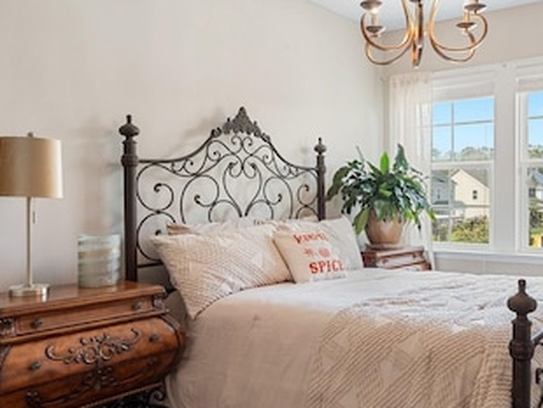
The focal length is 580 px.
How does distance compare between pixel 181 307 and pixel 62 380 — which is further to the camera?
pixel 181 307

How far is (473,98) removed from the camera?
466 centimetres

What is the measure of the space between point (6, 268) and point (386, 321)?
5.90 feet

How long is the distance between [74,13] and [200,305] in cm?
161

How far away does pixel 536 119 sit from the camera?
14.1 ft

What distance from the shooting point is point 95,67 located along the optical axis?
3.28 m

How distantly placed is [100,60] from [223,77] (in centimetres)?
85

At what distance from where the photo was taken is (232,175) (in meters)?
4.01

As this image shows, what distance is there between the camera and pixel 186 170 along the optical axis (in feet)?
12.2

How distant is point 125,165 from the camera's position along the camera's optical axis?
10.8 ft

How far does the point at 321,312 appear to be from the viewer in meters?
2.51

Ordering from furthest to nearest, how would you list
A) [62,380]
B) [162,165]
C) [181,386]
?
1. [162,165]
2. [181,386]
3. [62,380]

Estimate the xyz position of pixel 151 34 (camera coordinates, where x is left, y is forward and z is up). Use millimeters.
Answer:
(654, 3520, 968)

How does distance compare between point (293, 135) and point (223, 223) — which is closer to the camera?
point (223, 223)

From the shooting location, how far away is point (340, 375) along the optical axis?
2284mm

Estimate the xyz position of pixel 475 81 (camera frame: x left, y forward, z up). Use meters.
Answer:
(-1.68, 4.60, 1.01)

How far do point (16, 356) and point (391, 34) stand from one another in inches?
159

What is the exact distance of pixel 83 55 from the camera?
10.6 ft

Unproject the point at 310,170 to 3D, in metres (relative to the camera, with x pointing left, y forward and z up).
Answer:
(-0.32, 4.52, 0.26)

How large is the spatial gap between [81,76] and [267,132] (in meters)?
1.36

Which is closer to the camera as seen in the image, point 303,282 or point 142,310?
point 142,310

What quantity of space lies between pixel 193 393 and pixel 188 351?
202 mm

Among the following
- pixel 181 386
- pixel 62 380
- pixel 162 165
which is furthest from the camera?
pixel 162 165
